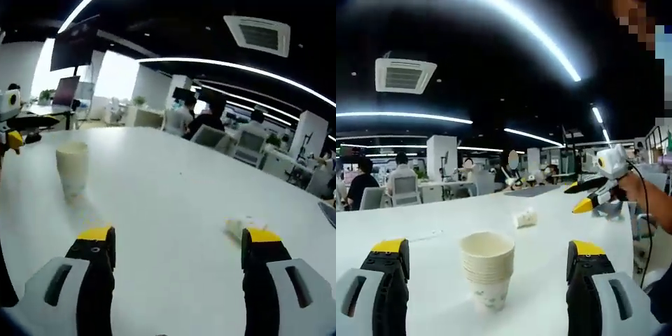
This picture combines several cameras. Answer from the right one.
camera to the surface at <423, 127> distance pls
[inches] I'd say 181.2 in.
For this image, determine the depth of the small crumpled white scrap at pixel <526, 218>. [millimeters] Maybe 560 mm.
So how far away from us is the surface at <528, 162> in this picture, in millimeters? The depth is 5912 mm.
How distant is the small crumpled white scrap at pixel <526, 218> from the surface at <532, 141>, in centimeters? I get 564.5 cm.
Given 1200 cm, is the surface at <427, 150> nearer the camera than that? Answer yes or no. Yes.
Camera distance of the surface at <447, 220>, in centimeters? Its depth is about 63.2 cm.
